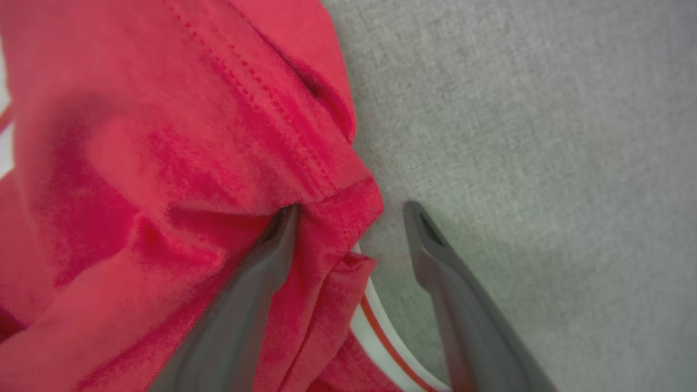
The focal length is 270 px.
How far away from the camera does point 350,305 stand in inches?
4.05

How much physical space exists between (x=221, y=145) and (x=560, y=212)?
5.17 inches

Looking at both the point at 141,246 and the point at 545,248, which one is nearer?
the point at 141,246

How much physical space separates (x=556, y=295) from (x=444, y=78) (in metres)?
0.108

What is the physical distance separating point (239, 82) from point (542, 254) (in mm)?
133

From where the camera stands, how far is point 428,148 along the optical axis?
0.095 metres

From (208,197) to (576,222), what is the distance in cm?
14.4

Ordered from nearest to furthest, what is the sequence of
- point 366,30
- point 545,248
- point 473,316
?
point 473,316, point 366,30, point 545,248

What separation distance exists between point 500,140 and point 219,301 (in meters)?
0.104

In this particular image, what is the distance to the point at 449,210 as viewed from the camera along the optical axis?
101 millimetres

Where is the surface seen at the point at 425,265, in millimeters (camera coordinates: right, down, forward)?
(24, 22, 81)

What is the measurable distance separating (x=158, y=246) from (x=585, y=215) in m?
0.165

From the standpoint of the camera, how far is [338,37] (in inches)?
3.29

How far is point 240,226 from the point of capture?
94 mm

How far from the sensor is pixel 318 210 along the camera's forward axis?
0.093 m

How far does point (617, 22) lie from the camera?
0.091 m

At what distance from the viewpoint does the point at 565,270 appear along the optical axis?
113 millimetres

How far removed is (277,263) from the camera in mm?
83

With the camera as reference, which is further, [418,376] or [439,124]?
[418,376]

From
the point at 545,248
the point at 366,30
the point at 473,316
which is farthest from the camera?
the point at 545,248

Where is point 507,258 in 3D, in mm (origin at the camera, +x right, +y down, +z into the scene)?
(66, 27, 108)

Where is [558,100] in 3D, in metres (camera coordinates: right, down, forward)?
(0.078, -0.034, 0.095)

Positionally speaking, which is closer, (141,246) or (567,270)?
(141,246)
